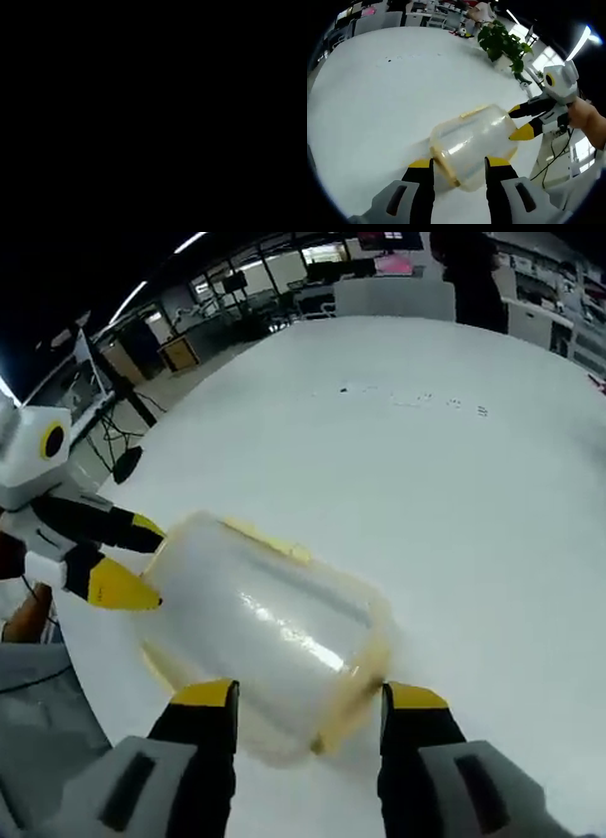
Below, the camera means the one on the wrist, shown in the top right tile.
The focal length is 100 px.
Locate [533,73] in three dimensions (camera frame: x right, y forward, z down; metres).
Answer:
(2.664, 2.588, -1.363)

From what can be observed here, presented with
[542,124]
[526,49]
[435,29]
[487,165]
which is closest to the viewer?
[487,165]

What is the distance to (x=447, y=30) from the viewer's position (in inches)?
28.08

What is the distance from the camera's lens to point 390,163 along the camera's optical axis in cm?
12.7

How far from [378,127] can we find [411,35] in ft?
1.816

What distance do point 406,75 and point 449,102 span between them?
14.8 centimetres

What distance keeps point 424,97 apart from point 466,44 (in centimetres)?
62.8

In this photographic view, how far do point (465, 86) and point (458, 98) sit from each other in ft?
0.206

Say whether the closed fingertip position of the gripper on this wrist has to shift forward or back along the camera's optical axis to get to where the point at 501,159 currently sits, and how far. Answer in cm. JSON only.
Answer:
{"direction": "back", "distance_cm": 3.4}

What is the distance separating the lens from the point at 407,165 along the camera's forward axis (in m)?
0.140

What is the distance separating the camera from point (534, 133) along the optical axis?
13.2cm

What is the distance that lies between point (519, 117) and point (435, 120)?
0.647ft

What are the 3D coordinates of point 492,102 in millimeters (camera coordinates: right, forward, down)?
(120, 339, -35)

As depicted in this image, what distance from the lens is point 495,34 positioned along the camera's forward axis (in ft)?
1.247

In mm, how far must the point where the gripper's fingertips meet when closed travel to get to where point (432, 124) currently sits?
100

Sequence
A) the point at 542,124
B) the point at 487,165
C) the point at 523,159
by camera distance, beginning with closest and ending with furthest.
the point at 487,165 < the point at 542,124 < the point at 523,159

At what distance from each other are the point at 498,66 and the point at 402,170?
618mm

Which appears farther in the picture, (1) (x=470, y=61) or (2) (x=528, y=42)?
(2) (x=528, y=42)

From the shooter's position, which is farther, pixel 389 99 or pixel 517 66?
pixel 517 66

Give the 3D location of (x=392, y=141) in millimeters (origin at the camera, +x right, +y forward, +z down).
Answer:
(-124, 150, 56)

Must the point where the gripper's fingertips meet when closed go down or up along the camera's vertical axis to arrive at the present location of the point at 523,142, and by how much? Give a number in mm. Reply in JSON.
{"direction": "down", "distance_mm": 64}

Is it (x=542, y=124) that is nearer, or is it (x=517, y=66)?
(x=542, y=124)

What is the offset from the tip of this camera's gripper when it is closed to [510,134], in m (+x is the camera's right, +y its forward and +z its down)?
(0.106, 0.053, -0.005)

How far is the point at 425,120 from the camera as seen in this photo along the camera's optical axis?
20.4 cm

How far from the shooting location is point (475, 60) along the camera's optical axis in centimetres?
48.6

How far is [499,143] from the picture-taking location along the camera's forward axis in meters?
0.157

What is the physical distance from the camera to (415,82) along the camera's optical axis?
244mm
